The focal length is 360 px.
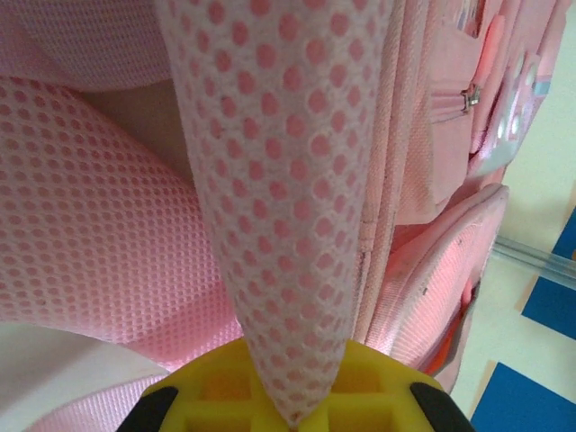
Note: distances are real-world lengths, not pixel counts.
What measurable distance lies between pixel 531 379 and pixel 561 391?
4.6 cm

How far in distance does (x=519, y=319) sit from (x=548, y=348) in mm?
67

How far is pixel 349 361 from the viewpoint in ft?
0.24

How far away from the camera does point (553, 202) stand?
0.62 m

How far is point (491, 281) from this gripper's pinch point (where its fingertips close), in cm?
82.9

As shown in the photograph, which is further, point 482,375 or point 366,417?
point 482,375

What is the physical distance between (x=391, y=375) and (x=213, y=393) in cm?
3.4

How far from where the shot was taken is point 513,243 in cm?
78.0

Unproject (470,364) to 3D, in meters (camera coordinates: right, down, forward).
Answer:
(0.370, 0.305, 0.714)

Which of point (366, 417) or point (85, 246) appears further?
point (85, 246)

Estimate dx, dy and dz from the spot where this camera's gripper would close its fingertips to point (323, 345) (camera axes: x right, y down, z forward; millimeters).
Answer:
(4, -13, -35)

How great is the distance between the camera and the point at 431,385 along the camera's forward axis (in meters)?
0.06

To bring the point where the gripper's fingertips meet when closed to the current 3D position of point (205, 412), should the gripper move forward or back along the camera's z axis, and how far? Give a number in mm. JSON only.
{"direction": "back", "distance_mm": 35}

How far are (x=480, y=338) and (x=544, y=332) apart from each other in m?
0.12

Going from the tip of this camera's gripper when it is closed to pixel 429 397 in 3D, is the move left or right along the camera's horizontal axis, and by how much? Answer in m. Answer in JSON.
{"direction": "right", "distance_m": 0.022}

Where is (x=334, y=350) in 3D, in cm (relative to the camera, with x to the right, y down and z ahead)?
(0.8, 2.3, 6.0)

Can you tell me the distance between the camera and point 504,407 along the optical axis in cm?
66.3

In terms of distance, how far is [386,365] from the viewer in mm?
70

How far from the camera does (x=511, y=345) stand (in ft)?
2.32

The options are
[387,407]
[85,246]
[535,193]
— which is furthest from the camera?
[535,193]

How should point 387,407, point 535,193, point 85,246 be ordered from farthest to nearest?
point 535,193, point 85,246, point 387,407

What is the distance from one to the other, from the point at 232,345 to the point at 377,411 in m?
0.04

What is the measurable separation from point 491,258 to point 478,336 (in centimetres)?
18.2

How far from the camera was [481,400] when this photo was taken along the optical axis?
2.225 feet

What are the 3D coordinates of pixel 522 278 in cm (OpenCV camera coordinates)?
(50.8, 13.7, 76.1)

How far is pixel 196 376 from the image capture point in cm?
6.7
